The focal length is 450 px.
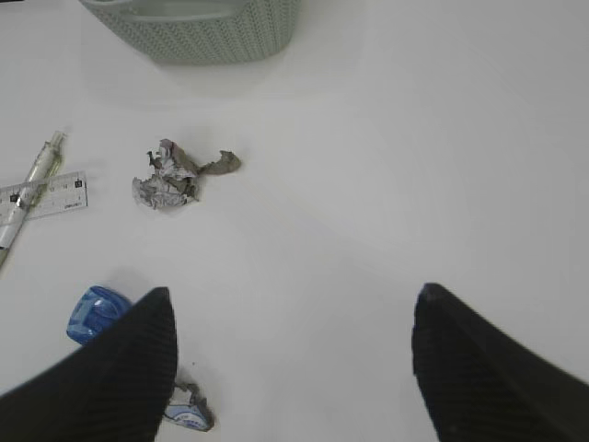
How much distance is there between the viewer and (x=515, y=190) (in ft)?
1.01

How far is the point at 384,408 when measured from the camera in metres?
0.29

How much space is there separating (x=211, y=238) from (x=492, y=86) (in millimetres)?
230

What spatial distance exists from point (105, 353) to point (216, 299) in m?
0.23

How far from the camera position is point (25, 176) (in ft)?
1.15

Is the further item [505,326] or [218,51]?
[218,51]

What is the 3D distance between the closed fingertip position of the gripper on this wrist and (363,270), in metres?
0.19

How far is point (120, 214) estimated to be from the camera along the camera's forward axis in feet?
1.10

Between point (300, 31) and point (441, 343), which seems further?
point (300, 31)

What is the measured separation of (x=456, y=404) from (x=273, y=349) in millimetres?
220

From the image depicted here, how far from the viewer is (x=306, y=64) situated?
34.8 cm

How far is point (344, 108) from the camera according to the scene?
0.34 metres

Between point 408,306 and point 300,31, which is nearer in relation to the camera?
point 408,306

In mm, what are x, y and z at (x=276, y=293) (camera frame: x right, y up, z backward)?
(-14, -62, -309)

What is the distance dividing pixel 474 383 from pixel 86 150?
1.105ft

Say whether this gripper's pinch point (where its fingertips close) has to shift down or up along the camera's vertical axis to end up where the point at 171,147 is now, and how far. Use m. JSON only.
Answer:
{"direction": "up", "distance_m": 0.064}

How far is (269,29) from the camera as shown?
1.006 ft

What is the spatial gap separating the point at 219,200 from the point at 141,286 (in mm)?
82

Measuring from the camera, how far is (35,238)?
0.34 m

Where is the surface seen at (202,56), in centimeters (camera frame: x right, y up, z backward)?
(-6.9, 10.7, -33.1)

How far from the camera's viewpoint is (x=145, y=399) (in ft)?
0.32

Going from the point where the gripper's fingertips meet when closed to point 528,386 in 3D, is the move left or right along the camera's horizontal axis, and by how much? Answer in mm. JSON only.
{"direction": "right", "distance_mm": 38}

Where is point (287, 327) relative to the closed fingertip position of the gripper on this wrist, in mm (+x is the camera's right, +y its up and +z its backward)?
(-5, -58, -182)

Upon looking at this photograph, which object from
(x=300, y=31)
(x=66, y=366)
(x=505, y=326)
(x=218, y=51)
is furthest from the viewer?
(x=300, y=31)

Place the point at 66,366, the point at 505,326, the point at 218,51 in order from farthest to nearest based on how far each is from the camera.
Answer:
1. the point at 218,51
2. the point at 505,326
3. the point at 66,366

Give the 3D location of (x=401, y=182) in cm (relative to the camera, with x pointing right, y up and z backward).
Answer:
(7.4, 1.4, -31.8)

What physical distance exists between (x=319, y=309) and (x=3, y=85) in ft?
1.02
